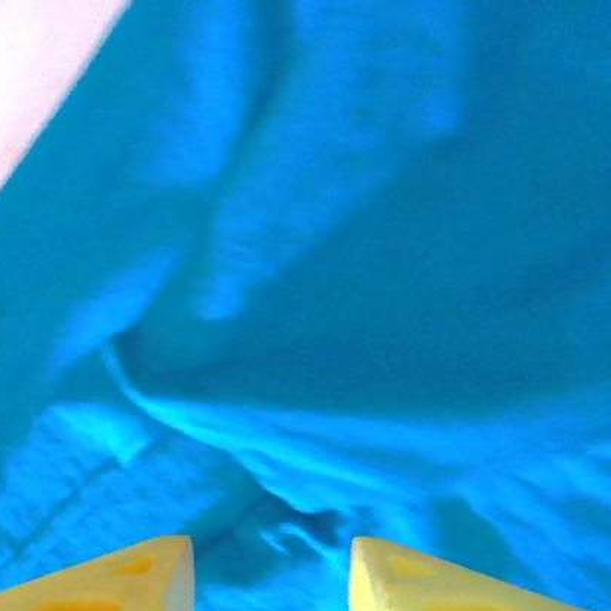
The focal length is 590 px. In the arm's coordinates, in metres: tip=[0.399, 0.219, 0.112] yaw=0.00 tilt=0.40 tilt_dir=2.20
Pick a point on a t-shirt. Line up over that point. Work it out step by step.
T-shirt: at (415, 223)
Spot straight below the gripper: (341, 425)
Offset right in the image ≈ 0.020 m
Offset up in the image ≈ 0.061 m
Image right, in the arm's axes = (cos(yaw), sin(yaw)) = (cos(0.00), sin(0.00)) = (1.000, 0.000)
Image up, in the arm's axes = (-sin(yaw), cos(yaw)) = (0.000, 1.000)
Move = offset right · image right + offset up · image up = 0.020 · (1.000, 0.000) + 0.061 · (0.000, 1.000) = (0.020, 0.061) m
New position = tip + move = (0.399, 0.219) + (0.020, 0.061) = (0.419, 0.280) m
Distance to move = √(0.020² + 0.061²) = 0.064 m
Lined up before the move (within 0.02 m)? 0.064 ≥ 0.02, so no
